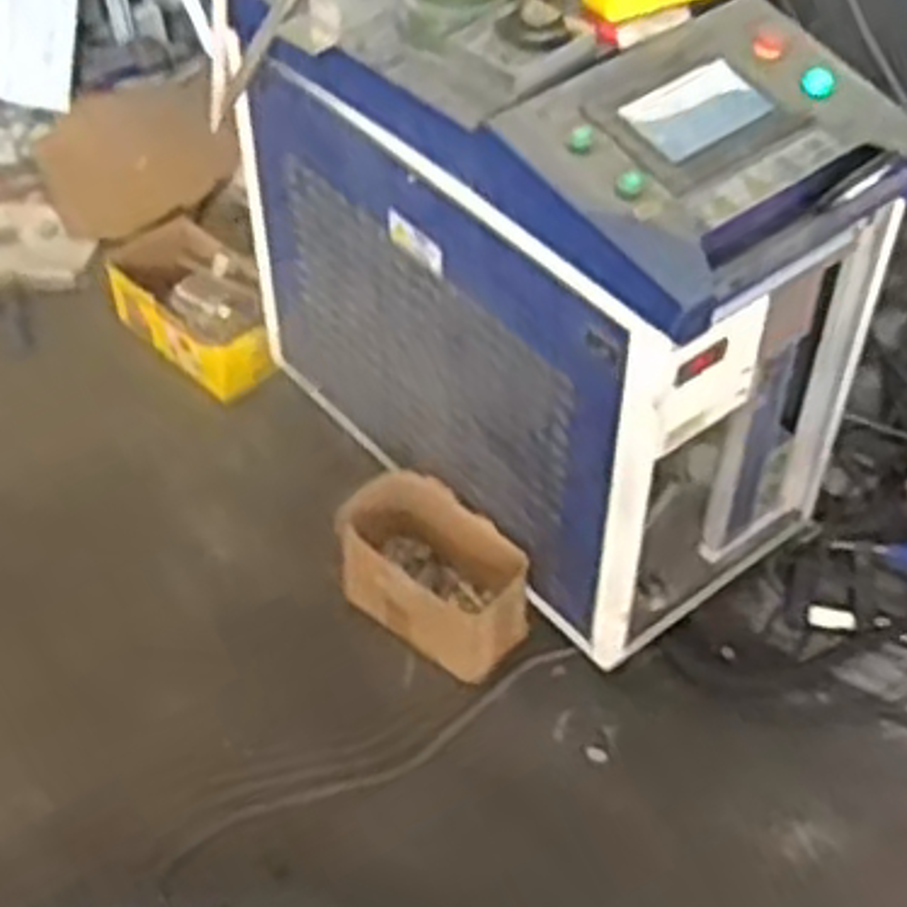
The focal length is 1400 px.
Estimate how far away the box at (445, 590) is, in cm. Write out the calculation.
Opposite edges: (343, 502), (526, 640)
True size ≈ 29.8 cm
Size in pixels = sqrt((526 - 343)^2 + (640 - 502)^2) = 229 px
Depth = focal length * true size / size in pixels = 1400 * 29.8 / 229 = 182.2 cm
